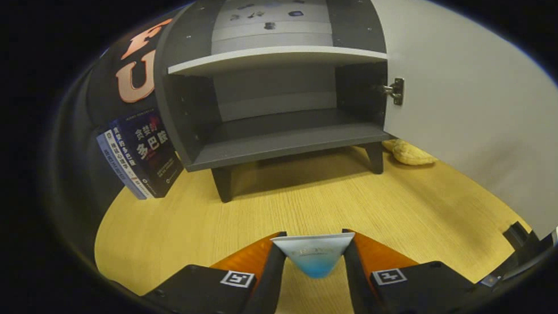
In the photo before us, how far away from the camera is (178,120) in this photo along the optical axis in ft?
0.985

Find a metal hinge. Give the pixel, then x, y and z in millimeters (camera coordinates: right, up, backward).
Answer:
(396, 91), at (205, 143, -270)

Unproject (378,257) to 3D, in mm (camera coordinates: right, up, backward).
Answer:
(58, -69, -84)

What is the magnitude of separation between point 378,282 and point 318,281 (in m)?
0.170

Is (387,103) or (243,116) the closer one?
(387,103)

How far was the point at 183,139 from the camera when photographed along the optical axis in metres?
0.307

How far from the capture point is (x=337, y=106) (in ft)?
1.973

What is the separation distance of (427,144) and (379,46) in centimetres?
24.7

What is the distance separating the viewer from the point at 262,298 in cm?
6.1

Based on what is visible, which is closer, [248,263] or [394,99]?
[248,263]

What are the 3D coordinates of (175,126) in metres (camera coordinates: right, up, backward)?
(-0.183, 0.063, -0.285)

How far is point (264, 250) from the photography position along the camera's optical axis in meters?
0.116

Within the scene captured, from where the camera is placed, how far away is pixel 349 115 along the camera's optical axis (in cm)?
48.0

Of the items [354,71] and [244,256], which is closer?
[244,256]

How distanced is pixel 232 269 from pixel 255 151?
0.263 metres

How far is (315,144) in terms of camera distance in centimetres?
33.2

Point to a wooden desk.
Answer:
[315,199]

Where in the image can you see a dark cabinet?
(280,96)

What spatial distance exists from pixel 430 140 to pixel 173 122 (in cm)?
42.4

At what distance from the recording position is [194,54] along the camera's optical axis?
359 mm
